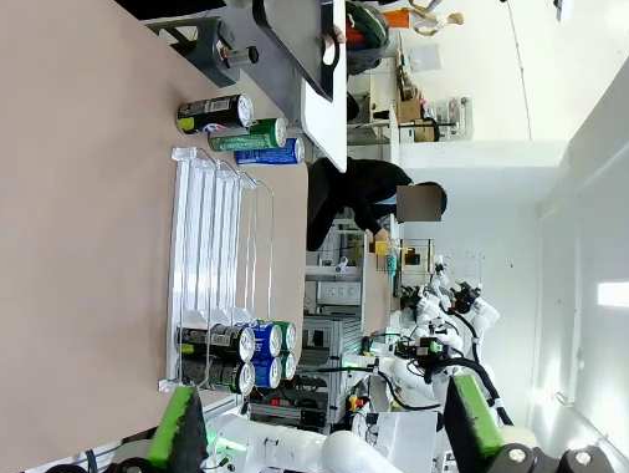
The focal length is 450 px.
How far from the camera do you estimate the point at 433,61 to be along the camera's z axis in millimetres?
5131

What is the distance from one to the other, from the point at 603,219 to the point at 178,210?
3.460 metres

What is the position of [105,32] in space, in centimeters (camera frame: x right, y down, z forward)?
(-27.0, -26.7, 50.1)

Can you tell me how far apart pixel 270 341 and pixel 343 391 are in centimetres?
207.7

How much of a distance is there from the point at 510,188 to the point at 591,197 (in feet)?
3.679

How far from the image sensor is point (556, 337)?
4.199 metres

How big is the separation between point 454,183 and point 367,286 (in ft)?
7.532

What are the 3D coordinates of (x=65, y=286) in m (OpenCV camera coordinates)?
(-0.285, 0.057, 0.460)

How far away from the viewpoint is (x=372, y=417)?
9.235 feet

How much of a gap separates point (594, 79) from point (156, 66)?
5.374 meters

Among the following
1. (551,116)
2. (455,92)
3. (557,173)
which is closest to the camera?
(557,173)

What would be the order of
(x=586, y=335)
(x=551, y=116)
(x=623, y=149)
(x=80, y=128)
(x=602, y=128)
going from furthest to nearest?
(x=551, y=116), (x=586, y=335), (x=602, y=128), (x=623, y=149), (x=80, y=128)

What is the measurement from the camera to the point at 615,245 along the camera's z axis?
2824 mm

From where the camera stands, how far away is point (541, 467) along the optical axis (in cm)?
11.6

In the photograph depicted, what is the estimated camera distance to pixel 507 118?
4.857 m

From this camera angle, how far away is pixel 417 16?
5.248m

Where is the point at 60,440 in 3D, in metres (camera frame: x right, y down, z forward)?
(-0.297, 0.239, 0.432)

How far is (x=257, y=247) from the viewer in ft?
3.172

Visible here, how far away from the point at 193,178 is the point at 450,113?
495.3 cm

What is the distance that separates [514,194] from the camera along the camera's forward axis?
180.68 inches

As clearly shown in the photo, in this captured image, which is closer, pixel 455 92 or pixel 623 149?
pixel 623 149

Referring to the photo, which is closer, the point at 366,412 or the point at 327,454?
the point at 327,454

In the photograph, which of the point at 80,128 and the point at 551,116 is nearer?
the point at 80,128
